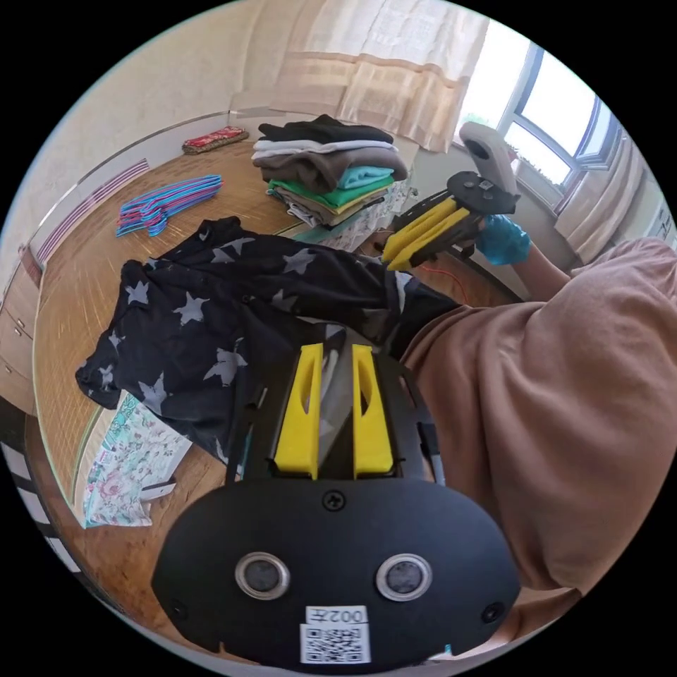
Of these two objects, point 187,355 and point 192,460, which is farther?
point 192,460

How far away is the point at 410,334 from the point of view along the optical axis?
0.338 m

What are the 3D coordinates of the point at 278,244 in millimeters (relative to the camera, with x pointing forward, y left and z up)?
(503, 175, 281)

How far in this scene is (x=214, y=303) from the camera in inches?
16.32

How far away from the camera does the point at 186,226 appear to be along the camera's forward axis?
22.69 inches

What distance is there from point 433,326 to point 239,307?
40.8 cm

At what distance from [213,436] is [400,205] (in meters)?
2.208

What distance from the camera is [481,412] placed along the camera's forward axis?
0.590 ft

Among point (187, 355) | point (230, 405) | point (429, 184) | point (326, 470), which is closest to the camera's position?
point (326, 470)

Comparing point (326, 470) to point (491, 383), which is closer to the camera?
point (491, 383)

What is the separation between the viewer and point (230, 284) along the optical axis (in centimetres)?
43.1

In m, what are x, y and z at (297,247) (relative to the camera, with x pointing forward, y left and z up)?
(0.496, 0.117, 0.261)

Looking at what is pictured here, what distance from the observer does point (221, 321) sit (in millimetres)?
393

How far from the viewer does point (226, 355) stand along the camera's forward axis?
34.8 centimetres

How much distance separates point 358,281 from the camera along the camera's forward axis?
1.350ft

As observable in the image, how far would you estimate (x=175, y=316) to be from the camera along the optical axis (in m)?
0.378

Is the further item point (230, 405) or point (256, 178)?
point (256, 178)

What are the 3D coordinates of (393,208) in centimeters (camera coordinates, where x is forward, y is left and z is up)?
(155.0, -47.9, 125.0)

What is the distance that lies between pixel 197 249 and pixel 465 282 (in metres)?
2.266

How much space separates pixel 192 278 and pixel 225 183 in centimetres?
89.7

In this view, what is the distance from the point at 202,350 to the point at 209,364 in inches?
1.82

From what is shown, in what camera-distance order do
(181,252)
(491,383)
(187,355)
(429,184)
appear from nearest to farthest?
(491,383)
(187,355)
(181,252)
(429,184)

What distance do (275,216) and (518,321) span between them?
82.9 cm
